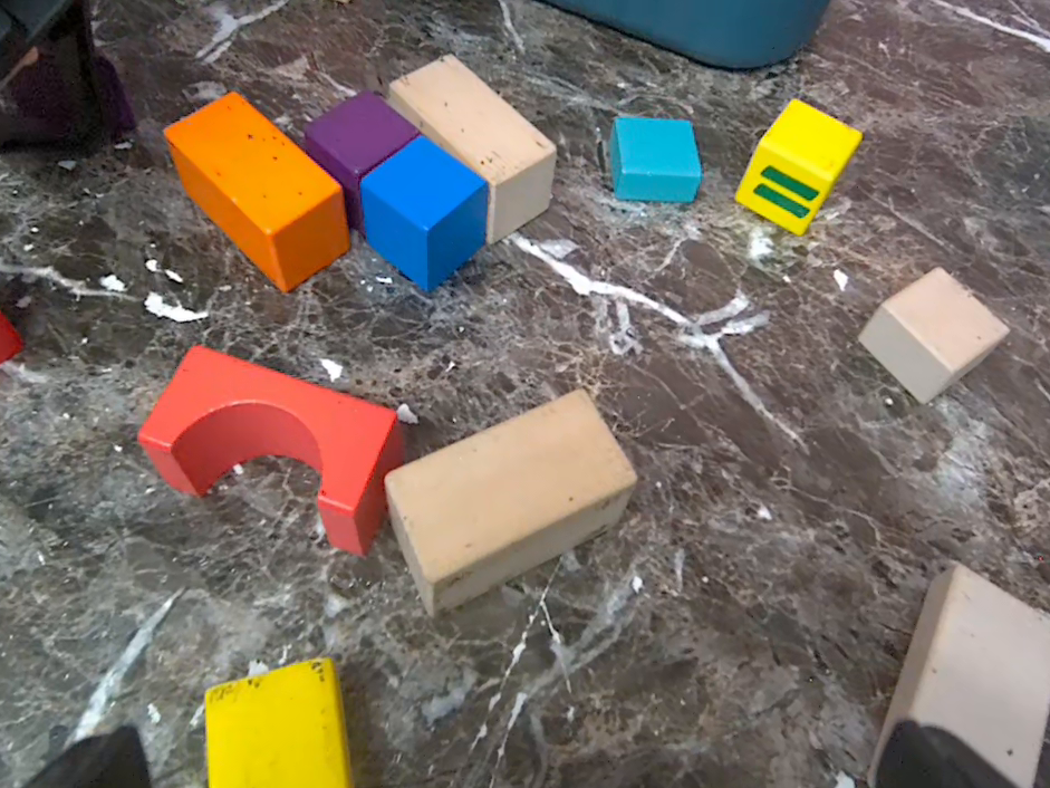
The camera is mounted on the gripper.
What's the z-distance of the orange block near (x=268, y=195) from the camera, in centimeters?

Somewhere near 23.9 cm.

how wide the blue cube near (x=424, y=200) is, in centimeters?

About 4.3 cm across.

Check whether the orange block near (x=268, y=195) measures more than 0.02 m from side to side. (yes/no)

yes

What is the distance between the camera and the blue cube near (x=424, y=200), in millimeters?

241 mm, roughly.

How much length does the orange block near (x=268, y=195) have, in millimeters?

Around 66 mm, longest side.

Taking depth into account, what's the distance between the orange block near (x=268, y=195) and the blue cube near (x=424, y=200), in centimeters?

Approximately 5.0 cm.

